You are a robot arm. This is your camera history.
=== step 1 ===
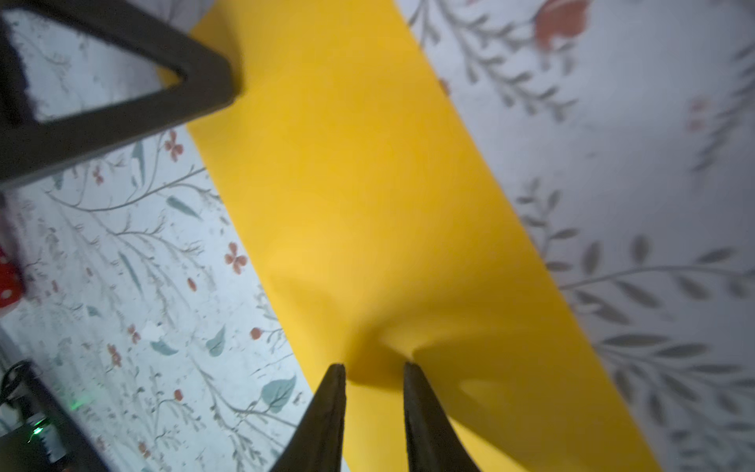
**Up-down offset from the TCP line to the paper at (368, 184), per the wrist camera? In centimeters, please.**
Up: 6.0 cm

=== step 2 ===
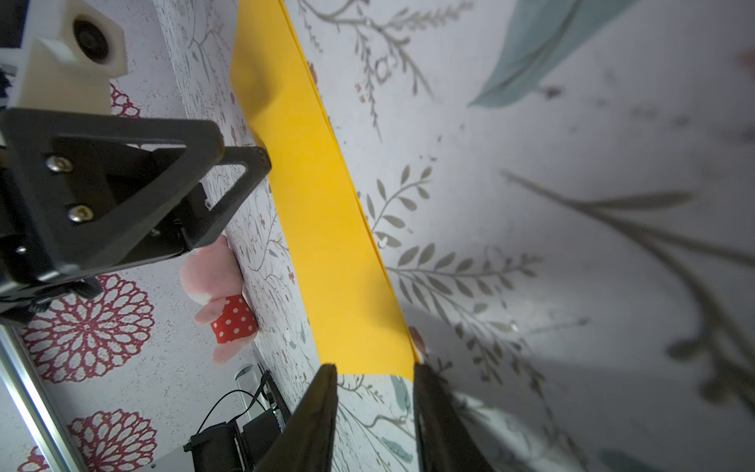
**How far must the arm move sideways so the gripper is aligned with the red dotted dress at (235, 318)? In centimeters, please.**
Left: 23.2 cm

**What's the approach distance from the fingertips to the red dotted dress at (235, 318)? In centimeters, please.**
27.1 cm

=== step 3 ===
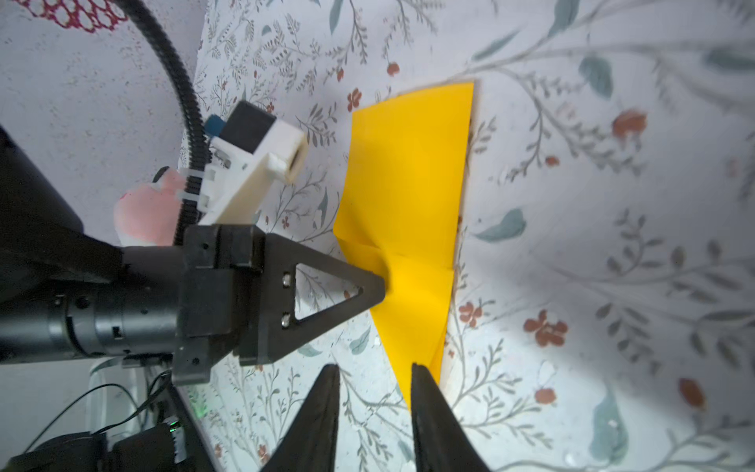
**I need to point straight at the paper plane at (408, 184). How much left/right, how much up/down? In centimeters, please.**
Right: 2.4 cm / up: 3.3 cm

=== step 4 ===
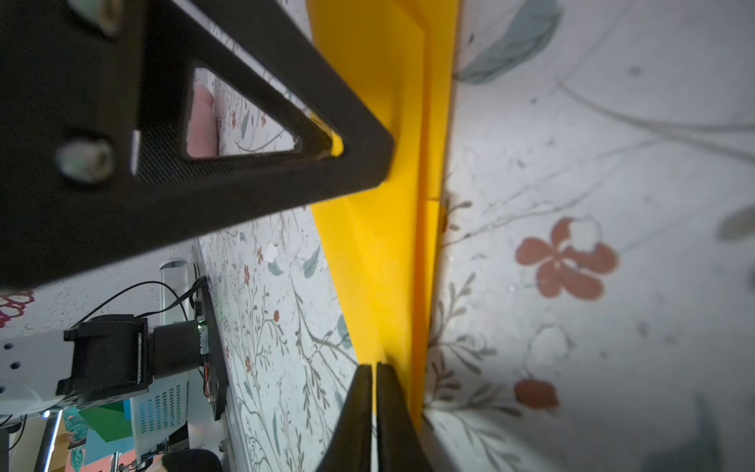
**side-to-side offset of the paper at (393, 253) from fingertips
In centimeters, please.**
Right: 0.7 cm

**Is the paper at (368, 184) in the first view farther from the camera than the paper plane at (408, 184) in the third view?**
No

